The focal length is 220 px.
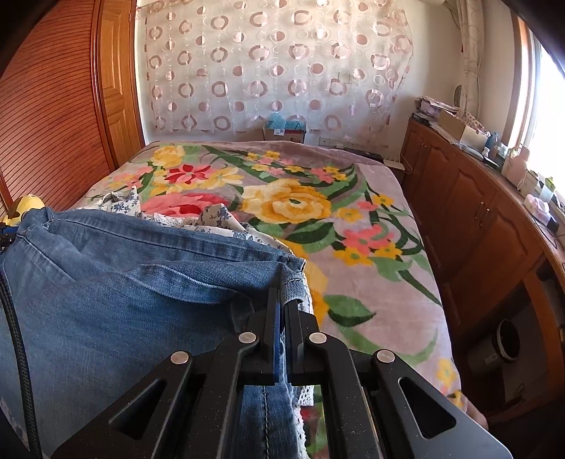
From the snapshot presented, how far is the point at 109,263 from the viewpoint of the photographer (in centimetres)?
15.9

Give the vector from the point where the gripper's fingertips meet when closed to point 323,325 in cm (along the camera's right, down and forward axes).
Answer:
(8.5, 13.1, 27.9)

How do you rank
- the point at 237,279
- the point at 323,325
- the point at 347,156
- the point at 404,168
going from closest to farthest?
the point at 237,279 < the point at 323,325 < the point at 347,156 < the point at 404,168

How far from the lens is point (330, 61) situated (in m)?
1.16

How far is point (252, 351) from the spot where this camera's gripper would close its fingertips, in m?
0.06

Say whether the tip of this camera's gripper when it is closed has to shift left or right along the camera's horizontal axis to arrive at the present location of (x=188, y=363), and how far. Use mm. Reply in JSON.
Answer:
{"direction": "left", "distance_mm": 33}

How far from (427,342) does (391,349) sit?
0.10 metres

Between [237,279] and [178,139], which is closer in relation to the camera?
[237,279]

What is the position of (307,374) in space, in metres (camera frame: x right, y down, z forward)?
(0.009, 0.045, 0.063)

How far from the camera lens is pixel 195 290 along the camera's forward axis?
0.14m

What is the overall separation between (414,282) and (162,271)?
22.42 inches

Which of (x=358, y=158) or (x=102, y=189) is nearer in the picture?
(x=102, y=189)

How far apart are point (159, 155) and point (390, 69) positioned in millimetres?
1667

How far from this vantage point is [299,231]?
60.9 centimetres

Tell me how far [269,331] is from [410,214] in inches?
32.33

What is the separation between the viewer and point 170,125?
63.80 inches

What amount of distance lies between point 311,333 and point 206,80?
1.92m

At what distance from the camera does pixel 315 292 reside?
18.41 inches

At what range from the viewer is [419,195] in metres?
1.30

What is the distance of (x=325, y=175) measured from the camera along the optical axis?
0.87 metres

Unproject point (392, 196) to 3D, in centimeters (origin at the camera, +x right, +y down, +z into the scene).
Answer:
(46.0, -18.4, 79.8)

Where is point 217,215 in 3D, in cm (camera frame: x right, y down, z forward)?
(-14.7, -6.0, 49.4)

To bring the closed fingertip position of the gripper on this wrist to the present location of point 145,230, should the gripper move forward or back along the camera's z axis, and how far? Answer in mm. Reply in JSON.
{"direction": "forward", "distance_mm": 48}

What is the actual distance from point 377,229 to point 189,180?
2.367 feet

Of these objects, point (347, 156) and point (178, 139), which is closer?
point (347, 156)

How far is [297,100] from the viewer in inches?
56.40

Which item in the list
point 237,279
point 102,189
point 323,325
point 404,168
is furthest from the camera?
point 404,168
